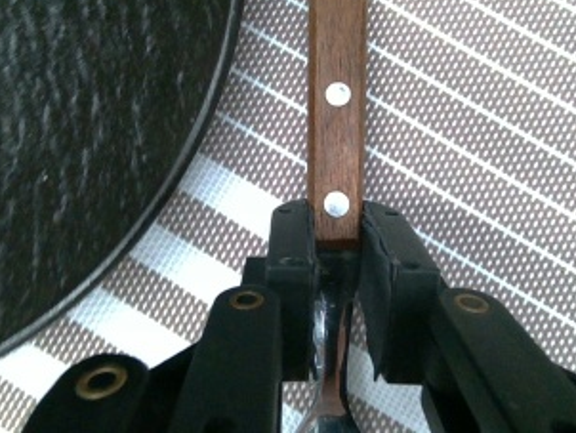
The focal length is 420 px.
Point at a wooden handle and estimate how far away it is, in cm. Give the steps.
Pixel: (336, 20)
Endpoints: (310, 111), (365, 111)
Apparent size = 365 − 310 = 55 px
Real size ≈ 1.2 cm
Depth = focal length × real size / apparent size = 420 × 1.2 / 55 = 9.2 cm
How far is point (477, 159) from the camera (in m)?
0.118
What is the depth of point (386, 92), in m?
0.120
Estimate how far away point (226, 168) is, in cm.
11.9
